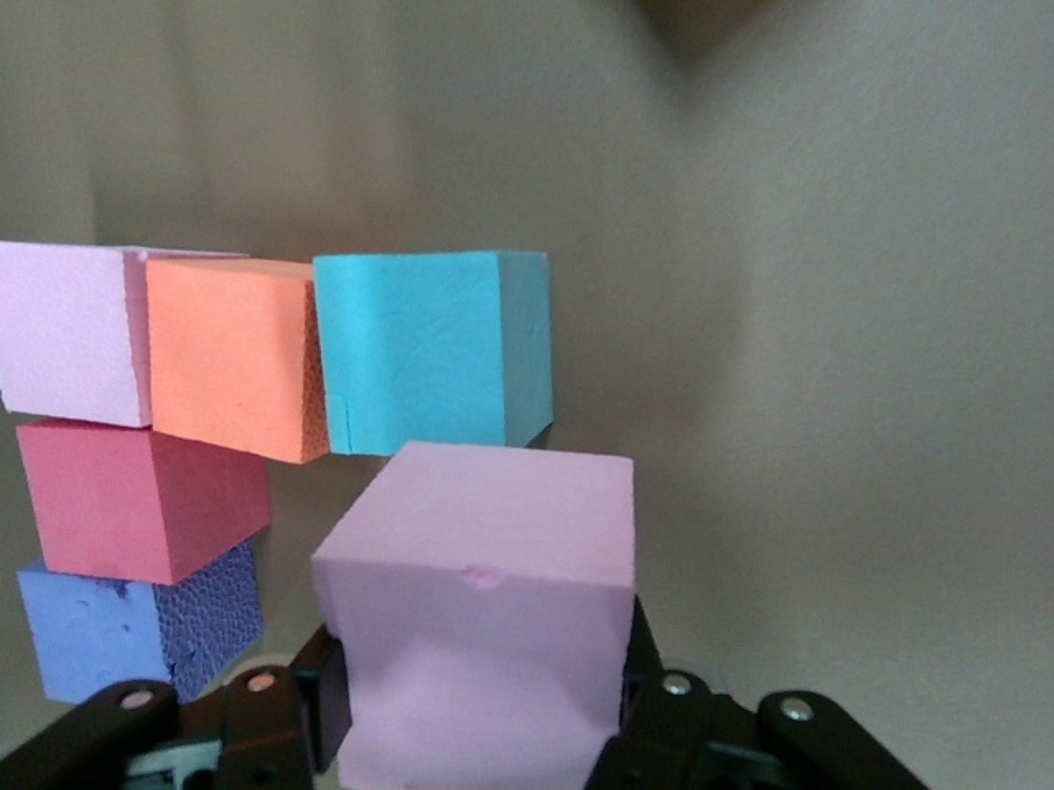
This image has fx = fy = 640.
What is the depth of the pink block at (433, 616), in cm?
12.5
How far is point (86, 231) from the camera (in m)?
0.281
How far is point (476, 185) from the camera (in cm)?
22.9
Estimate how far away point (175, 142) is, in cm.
25.9
